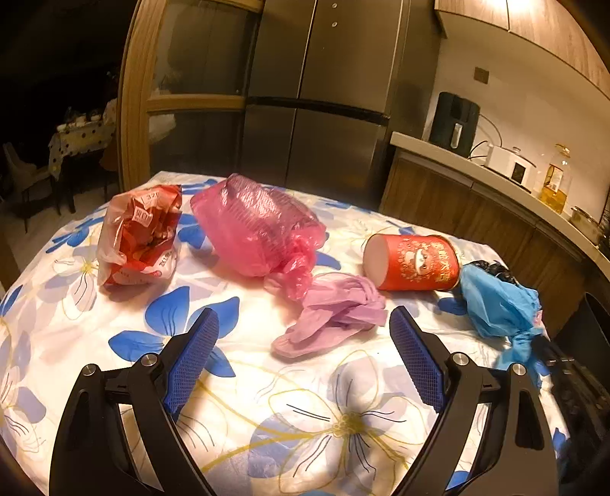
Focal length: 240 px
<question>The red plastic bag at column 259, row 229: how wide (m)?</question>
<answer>0.077 m wide.</answer>
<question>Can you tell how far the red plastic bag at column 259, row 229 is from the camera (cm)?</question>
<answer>Roughly 17.6 cm from the viewpoint.</answer>
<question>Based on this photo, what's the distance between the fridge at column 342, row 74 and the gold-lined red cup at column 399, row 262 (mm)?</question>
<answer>It's about 771 mm.</answer>
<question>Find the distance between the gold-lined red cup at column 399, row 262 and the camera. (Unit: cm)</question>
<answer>I'd say 19.2 cm.</answer>
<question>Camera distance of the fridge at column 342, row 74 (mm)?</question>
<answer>It's roughly 648 mm from the lens.</answer>
